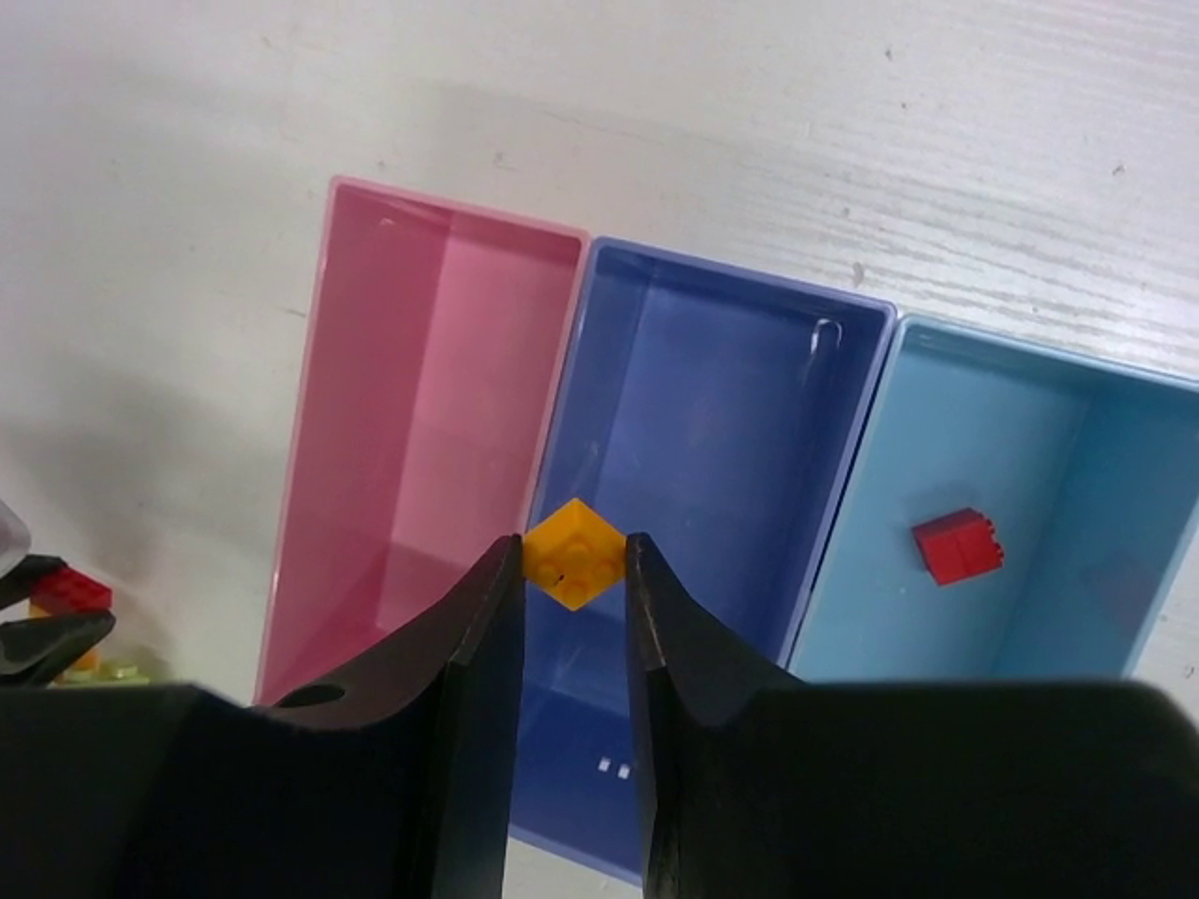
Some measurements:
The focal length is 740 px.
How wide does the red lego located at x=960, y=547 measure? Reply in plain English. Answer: The red lego located at x=960, y=547 is roughly 2.1 centimeters across.
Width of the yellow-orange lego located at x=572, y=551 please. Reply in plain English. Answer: The real width of the yellow-orange lego located at x=572, y=551 is roughly 1.8 centimeters.
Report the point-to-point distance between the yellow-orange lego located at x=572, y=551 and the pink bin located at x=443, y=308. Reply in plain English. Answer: Taking depth into account, the yellow-orange lego located at x=572, y=551 and the pink bin located at x=443, y=308 are 15.1 centimeters apart.
